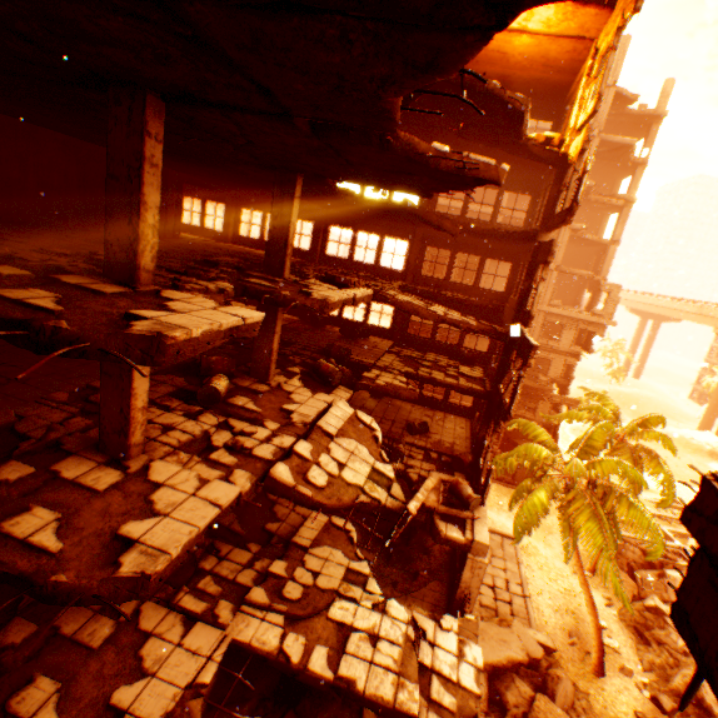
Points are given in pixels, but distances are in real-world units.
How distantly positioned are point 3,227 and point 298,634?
37.8ft

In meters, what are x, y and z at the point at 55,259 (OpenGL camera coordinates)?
(-4.96, 1.63, -6.72)

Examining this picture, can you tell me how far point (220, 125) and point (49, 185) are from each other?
9.25m

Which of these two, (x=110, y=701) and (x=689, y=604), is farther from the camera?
(x=110, y=701)

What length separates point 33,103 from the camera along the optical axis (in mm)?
7971

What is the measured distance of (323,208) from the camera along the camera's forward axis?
19.5 metres

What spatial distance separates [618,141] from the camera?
1079 inches

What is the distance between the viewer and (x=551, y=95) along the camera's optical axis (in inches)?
634

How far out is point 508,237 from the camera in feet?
49.7

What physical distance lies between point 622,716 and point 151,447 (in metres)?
22.2

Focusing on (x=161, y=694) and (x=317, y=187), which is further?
(x=317, y=187)

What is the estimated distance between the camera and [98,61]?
15.8 feet

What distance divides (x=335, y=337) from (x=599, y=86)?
12.9 m

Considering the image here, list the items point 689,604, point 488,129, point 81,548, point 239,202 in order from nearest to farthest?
point 689,604, point 81,548, point 488,129, point 239,202

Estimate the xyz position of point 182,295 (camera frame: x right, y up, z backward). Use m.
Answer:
(-2.63, 0.94, -6.06)

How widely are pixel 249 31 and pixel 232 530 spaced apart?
10.6 meters

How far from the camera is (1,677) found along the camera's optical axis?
639 centimetres

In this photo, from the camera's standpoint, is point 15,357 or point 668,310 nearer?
point 15,357

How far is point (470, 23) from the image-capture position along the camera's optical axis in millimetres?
2380

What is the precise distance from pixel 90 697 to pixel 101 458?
11.8 ft

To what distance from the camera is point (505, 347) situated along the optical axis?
14.6 m

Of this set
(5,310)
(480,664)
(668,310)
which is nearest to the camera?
(5,310)

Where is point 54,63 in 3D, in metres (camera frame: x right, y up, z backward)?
(-3.83, 3.73, -5.16)
